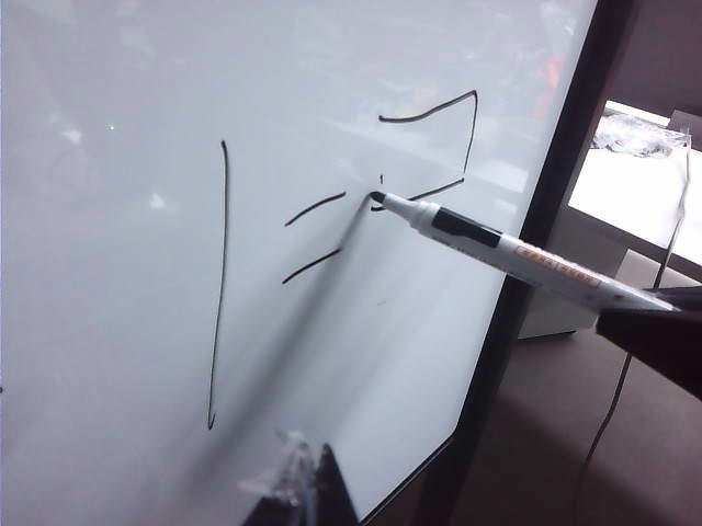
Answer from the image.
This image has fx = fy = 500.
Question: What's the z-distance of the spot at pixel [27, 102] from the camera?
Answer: about 11.4 centimetres

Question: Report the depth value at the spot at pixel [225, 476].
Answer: about 24.3 centimetres

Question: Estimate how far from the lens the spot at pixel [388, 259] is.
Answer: about 26.3 centimetres

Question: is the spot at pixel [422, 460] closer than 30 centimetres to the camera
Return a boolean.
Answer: false

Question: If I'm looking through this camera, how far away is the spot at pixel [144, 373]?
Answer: about 17.6 centimetres

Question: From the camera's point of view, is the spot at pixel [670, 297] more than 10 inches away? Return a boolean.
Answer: false

